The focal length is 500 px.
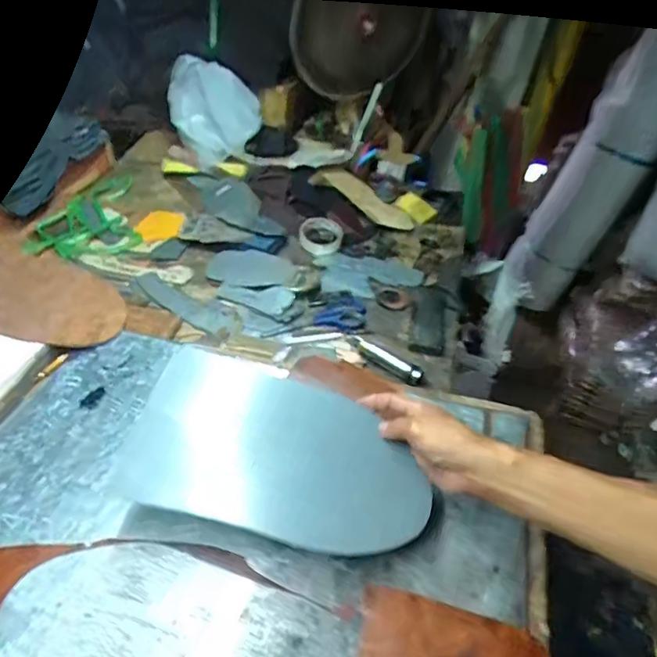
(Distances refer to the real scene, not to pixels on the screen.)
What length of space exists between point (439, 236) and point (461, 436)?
705mm

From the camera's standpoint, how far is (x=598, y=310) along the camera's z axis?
1880 millimetres

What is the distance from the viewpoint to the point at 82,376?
2.253 ft

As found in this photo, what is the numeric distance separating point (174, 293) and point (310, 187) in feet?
1.344

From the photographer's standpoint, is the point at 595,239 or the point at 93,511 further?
the point at 595,239

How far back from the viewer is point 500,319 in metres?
1.124

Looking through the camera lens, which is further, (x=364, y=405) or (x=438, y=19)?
(x=438, y=19)

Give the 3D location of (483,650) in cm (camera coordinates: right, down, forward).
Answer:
(13.7, 28.3, 43.9)

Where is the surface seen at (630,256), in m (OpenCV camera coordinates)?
(1.141, -0.271, 1.887)

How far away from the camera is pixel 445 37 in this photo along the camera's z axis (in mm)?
1306

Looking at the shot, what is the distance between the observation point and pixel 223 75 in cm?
111.9

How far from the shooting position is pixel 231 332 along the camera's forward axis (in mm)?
809

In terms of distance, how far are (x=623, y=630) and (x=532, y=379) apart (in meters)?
0.742

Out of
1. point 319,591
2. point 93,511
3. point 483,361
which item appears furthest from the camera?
point 483,361

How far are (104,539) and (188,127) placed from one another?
37.36 inches

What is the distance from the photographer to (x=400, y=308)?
33.09 inches

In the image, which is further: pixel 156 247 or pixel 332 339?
pixel 156 247

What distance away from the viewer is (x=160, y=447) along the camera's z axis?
0.505 meters

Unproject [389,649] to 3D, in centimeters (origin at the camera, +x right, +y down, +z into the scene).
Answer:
(5.4, 28.7, 44.6)

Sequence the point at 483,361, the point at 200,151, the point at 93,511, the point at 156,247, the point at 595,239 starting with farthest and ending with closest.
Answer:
the point at 595,239, the point at 200,151, the point at 483,361, the point at 156,247, the point at 93,511

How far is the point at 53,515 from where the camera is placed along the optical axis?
0.535 metres

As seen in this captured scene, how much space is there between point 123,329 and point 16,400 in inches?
6.72

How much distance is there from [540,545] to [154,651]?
0.388m
